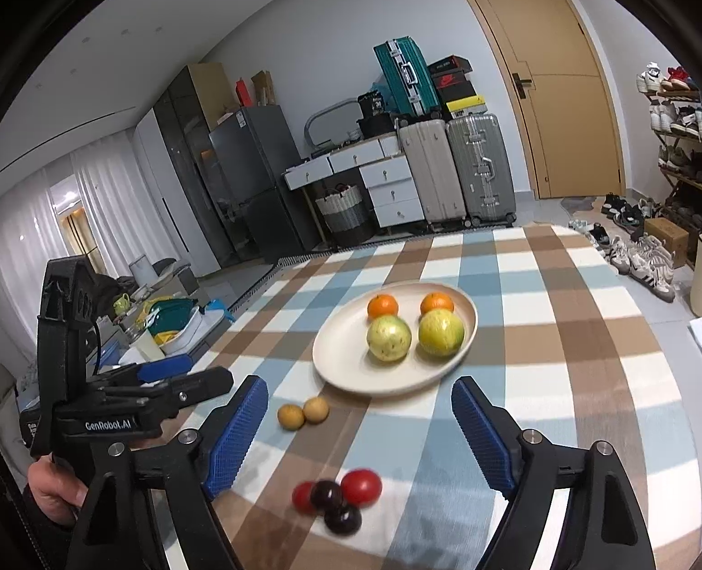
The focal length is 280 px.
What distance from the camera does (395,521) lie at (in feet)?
0.539

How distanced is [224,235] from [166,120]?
2.183 m

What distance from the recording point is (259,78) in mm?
2610

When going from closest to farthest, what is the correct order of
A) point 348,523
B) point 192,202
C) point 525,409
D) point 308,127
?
point 348,523 → point 525,409 → point 308,127 → point 192,202

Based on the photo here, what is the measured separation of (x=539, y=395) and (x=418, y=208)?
225.9cm

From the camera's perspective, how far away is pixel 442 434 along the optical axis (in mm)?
227

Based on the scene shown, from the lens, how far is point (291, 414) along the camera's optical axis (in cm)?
28.7

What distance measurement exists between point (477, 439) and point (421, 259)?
52.3cm

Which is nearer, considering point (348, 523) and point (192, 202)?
point (348, 523)

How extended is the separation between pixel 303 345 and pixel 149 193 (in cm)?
449.7

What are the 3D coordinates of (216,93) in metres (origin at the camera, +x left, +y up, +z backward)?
(1.722, 2.495, -2.645)

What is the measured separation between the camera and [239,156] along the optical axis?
107.93 inches

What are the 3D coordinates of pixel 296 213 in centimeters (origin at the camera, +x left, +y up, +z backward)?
(60.7, 79.9, -297.9)

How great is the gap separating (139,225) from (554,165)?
5.426 m

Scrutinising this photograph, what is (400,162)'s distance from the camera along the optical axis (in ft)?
6.995

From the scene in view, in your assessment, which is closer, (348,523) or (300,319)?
(348,523)

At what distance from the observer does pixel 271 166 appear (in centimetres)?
271.8

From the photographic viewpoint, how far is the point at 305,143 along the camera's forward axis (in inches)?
120.23

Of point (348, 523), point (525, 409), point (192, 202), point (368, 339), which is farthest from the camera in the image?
point (192, 202)

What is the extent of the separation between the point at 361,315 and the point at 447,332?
183 mm

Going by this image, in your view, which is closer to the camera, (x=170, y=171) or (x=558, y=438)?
(x=558, y=438)

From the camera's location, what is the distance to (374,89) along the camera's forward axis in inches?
80.84

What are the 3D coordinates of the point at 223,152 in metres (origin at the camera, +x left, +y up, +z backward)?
(1.513, 1.606, -2.807)
